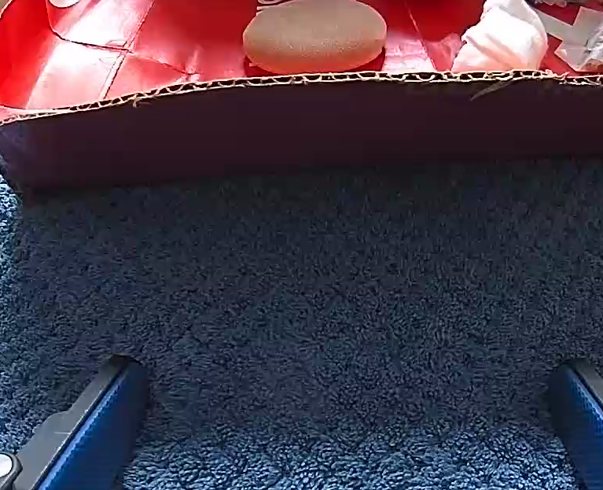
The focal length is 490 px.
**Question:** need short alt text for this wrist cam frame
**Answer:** Open red-lined box on blue fabric, gripper fingers below

**Question:** So how far away from us is the spot at (376,388) in this picture?
**Answer:** 0.102 m

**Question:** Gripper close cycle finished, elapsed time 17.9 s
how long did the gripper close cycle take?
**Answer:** 17.9 s

**Question:** How much distance separates the camera from the blue towel at (351,274)?
**Answer:** 0.120 m

**Question:** From where this photo was taken, how far away is the cardboard box at (390,125)?
**Answer:** 0.115 m

**Question:** Is the spot at (573,136) nearer to the point the photo was taken from than the spot at (250,421)? Write 1 for yes and 0 for no.
**Answer:** 0

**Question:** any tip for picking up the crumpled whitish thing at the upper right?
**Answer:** Pinch it gently from above

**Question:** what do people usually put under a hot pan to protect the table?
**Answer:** A trivet

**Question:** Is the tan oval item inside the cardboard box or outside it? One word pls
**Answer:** Inside

